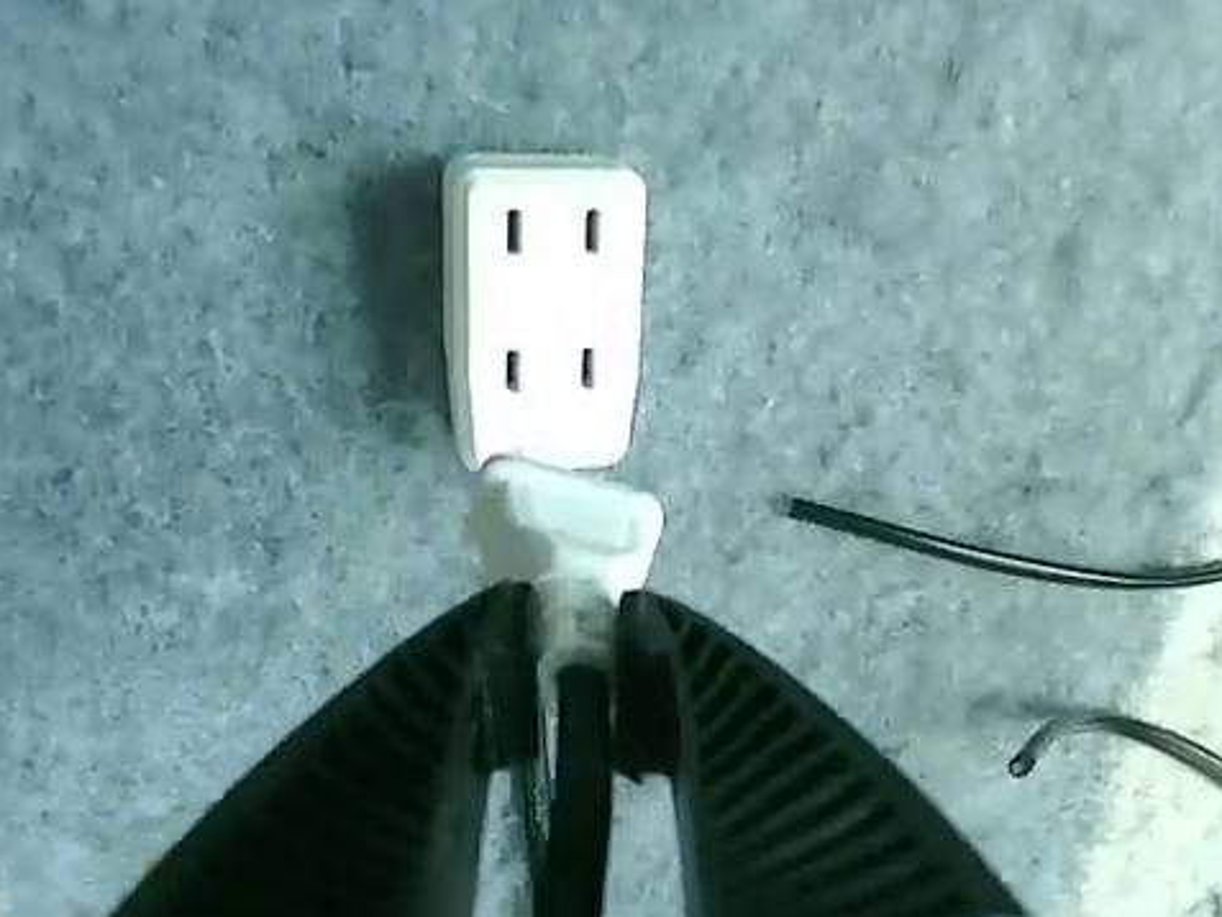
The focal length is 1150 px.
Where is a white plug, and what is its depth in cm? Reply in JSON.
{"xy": [544, 229], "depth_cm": 17.4}
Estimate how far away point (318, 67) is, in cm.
17.9
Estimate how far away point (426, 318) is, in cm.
19.2
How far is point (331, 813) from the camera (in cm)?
9.1
